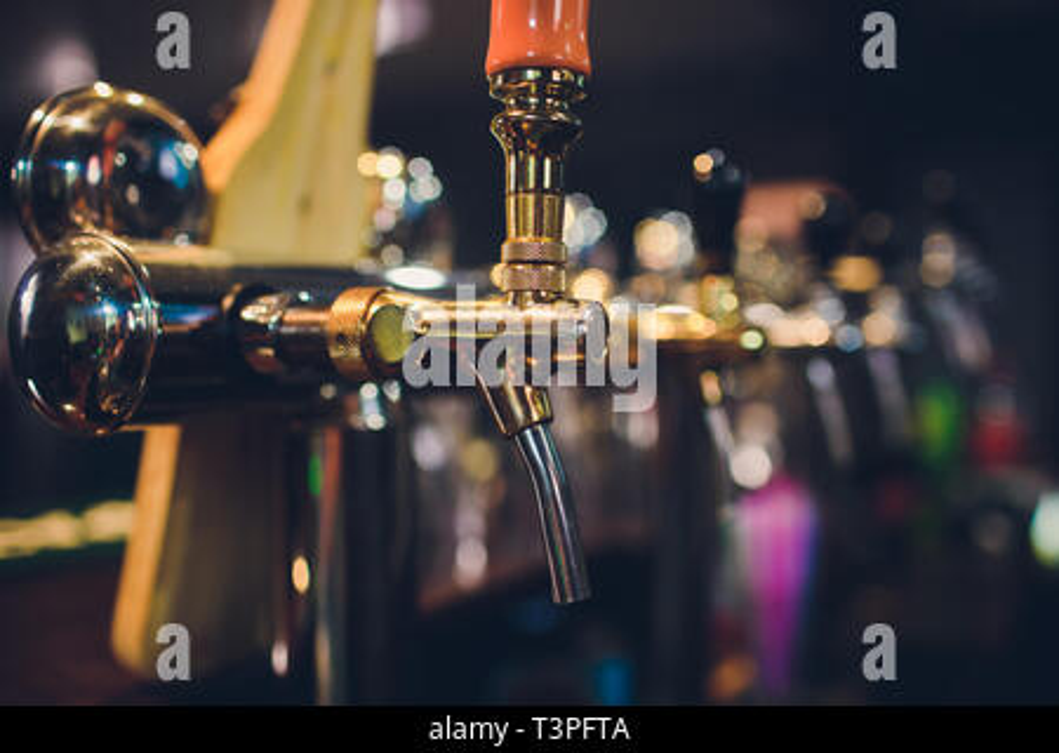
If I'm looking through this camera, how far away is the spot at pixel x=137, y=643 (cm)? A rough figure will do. 72
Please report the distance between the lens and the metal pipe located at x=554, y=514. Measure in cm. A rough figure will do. 58
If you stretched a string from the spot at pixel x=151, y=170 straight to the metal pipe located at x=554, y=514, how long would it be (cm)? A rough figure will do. 27
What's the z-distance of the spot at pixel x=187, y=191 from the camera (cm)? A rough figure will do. 70
